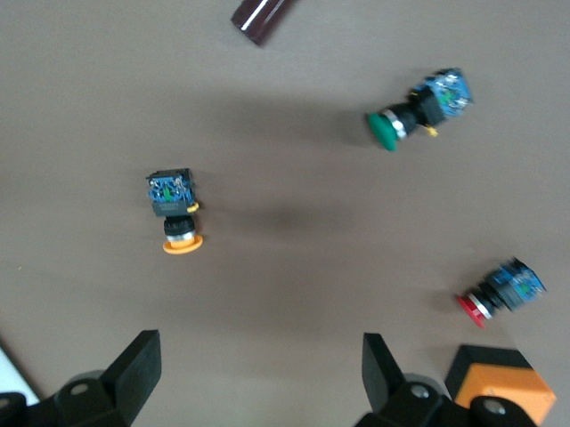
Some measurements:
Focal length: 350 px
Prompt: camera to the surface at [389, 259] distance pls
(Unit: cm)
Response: It's roughly 37.4 centimeters from the lens.

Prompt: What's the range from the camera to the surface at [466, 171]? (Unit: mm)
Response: The depth is 333 millimeters.

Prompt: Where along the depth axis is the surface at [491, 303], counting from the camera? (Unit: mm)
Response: 367 millimeters, roughly.

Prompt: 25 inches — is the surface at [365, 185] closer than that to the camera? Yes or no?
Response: yes

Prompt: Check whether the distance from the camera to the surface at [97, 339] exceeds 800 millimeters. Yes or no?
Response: no

